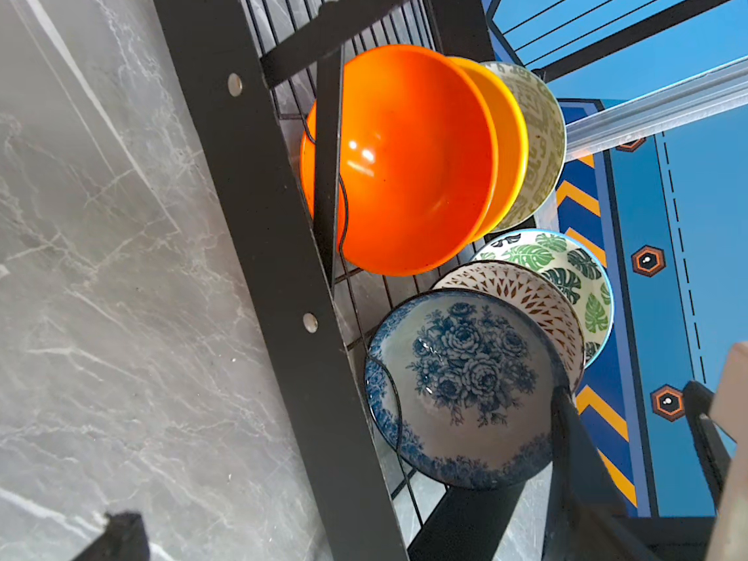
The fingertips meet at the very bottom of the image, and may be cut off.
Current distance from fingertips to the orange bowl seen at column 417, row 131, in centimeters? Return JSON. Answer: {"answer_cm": 20.7}
